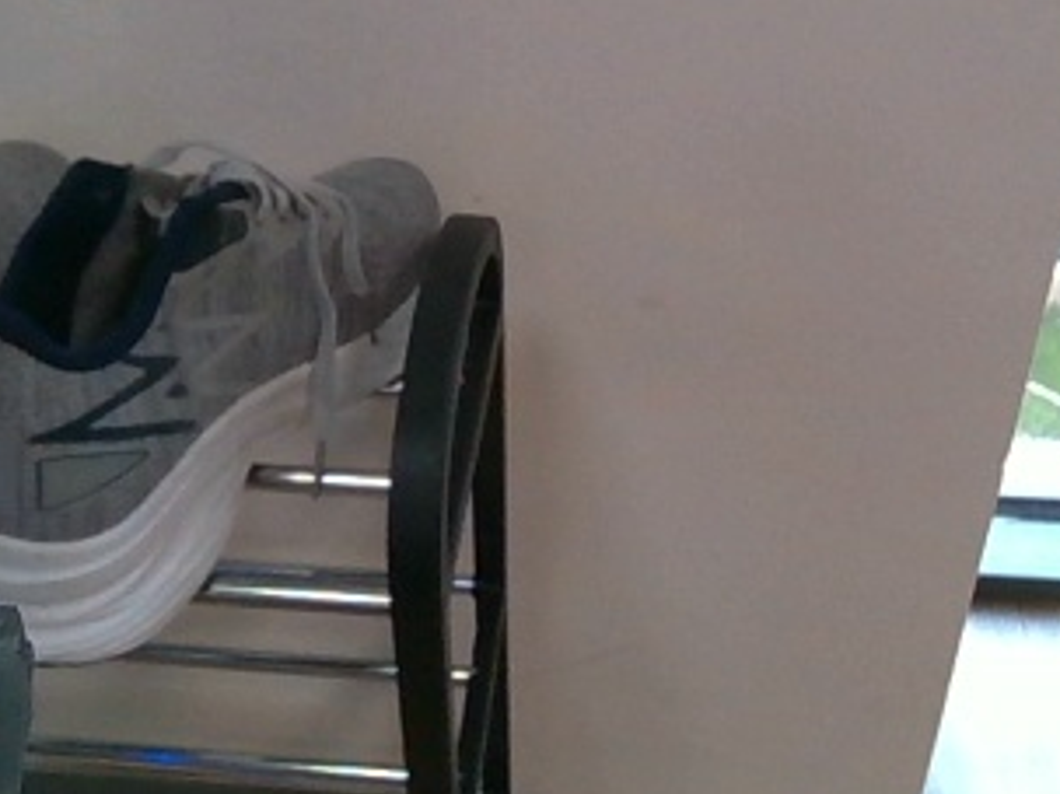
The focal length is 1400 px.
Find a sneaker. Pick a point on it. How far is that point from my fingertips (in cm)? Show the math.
Where the fingertips would meet: pixel (607, 658), depth ≈ 10.0 cm
Sneaker: pixel (190, 313), depth ≈ 41.8 cm
Forward = object depth - fingertip depth = 41.8 - 10.0 = 31.8 cm
Right of the fingertips ≈ -10.0 cm
Down from the fingertips ≈ -3.2 cm
Distance = sqrt(forward^2 + right^2 + down^2) = sqrt(31.8^2 + (-10.0)^2 + (-3.2)^2) = 33.5 cm
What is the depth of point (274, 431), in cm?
46.8
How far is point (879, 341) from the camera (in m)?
0.614
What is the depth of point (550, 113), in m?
0.568
